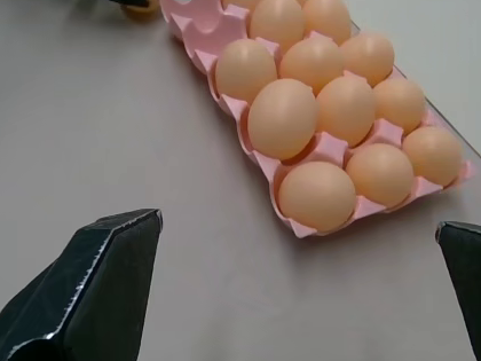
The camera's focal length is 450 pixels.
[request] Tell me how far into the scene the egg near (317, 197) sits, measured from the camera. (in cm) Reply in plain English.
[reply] Relative to the camera, the egg near (317, 197) sits at a depth of 24.5cm.
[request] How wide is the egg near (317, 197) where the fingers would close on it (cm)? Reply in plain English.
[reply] Side to side, the width of the egg near (317, 197) is about 4.2cm.
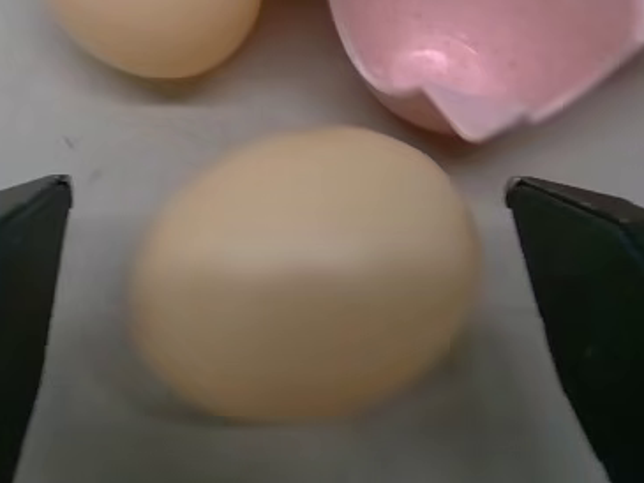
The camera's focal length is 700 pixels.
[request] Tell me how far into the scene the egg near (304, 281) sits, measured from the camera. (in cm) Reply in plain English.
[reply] Relative to the camera, the egg near (304, 281) sits at a depth of 8.6cm.
